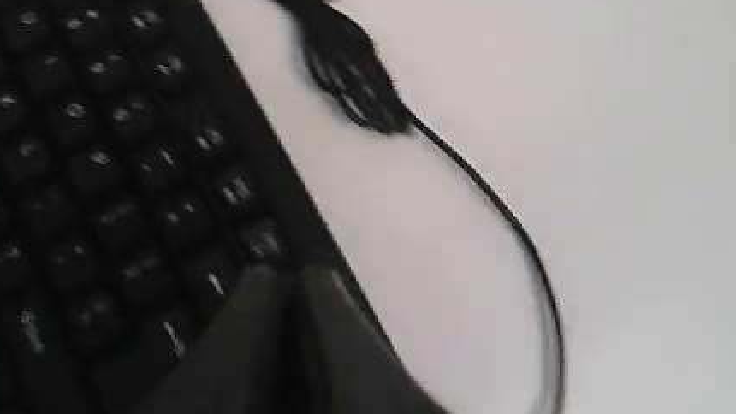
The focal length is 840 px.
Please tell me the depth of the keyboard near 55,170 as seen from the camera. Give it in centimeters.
Roughly 27.5 centimetres.
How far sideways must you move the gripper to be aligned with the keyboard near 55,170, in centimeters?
Roughly 7.2 centimetres to the left.
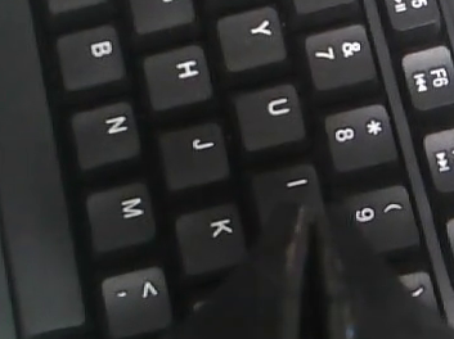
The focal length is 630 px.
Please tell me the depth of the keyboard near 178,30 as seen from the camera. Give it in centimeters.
Roughly 14.9 centimetres.
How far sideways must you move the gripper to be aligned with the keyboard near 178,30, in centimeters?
Roughly 3.1 centimetres to the left.
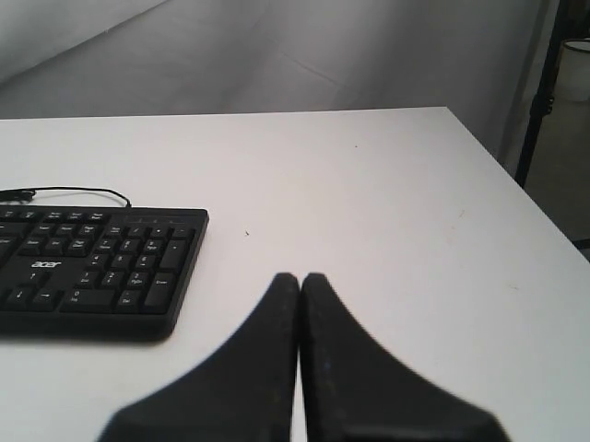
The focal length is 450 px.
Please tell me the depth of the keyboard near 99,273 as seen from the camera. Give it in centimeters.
Roughly 35.1 centimetres.
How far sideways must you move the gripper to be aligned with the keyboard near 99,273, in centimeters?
Roughly 14.9 centimetres to the left.
